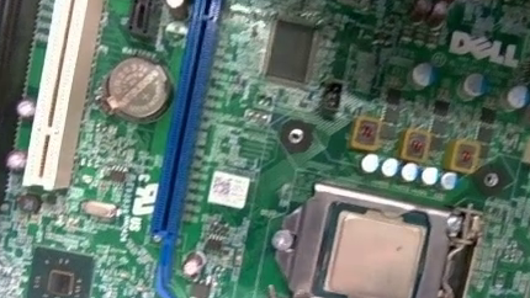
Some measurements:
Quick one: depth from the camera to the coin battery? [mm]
166 millimetres.
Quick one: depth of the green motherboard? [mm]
177 millimetres.
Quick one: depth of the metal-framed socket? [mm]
183 millimetres.
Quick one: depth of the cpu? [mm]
178 millimetres.
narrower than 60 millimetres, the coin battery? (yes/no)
Yes.
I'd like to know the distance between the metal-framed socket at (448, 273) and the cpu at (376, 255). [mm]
29 millimetres.
